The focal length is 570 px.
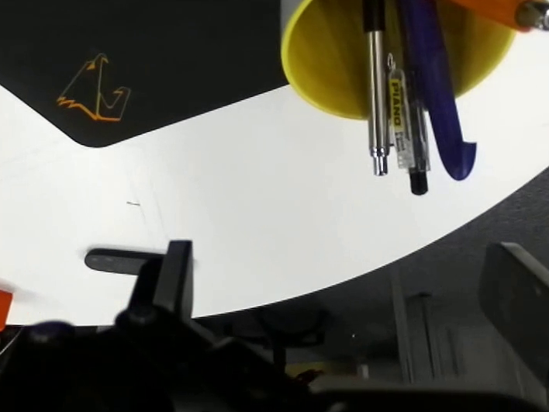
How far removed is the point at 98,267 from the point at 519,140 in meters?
0.436

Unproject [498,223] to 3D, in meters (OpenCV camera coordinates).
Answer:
(0.794, 0.062, 2.052)

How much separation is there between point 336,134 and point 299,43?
0.626 ft

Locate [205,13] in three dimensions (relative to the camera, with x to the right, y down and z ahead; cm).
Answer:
(-4.0, -11.1, 31.8)

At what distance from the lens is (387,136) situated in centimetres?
22.5

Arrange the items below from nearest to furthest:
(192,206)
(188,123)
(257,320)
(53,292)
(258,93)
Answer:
1. (258,93)
2. (188,123)
3. (192,206)
4. (53,292)
5. (257,320)

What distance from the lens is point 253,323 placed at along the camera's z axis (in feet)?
9.658

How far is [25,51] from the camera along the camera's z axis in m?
0.344

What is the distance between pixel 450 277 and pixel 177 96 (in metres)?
2.291

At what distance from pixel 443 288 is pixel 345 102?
8.169 feet

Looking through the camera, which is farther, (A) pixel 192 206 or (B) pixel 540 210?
(B) pixel 540 210

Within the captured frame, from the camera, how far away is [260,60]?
351mm

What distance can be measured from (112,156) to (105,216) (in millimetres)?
106

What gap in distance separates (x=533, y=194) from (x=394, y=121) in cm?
182.3

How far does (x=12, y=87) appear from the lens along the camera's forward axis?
37.3 cm

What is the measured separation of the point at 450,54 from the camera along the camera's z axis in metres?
0.230

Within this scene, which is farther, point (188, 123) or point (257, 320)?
point (257, 320)

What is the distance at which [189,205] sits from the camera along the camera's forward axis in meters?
0.515

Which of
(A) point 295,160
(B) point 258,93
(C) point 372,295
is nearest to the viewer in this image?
(B) point 258,93

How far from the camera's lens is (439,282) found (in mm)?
2523

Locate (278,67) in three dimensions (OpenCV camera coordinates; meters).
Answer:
(0.002, -0.088, 0.356)

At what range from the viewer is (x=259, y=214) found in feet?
1.729
